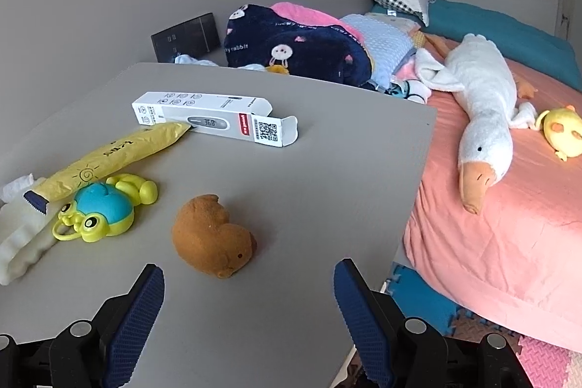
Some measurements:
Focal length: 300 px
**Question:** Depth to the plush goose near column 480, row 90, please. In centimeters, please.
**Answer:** Approximately 62.3 cm

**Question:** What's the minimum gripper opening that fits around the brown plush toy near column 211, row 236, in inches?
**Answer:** Approximately 1.2 in

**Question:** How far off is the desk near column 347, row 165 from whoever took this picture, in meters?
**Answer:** Approximately 0.211 m

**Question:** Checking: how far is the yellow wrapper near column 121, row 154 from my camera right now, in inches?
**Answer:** Approximately 8.2 in

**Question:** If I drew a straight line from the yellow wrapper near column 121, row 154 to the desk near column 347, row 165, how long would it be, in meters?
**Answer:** Approximately 0.166 m

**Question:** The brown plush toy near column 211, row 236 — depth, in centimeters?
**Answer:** Approximately 14.8 cm

